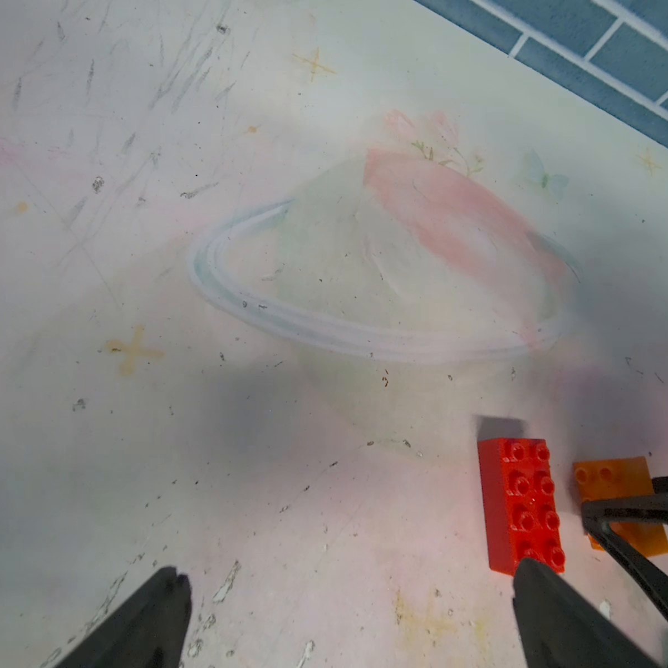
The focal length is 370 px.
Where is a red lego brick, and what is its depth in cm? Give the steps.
Location: (516, 471)
Edges: (483, 510), (554, 503)
Span in pixels = √((554 - 483)² + (510 - 503)²) = 71 px
Physical span ≈ 3.6 cm
Depth = focal length · physical span / span in pixels = 370 · 3.6 / 71 = 18.8 cm
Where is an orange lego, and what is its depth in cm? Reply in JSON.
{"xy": [609, 479], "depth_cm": 21.6}
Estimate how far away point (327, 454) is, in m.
0.187
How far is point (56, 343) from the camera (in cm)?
16.3
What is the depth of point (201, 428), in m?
0.172
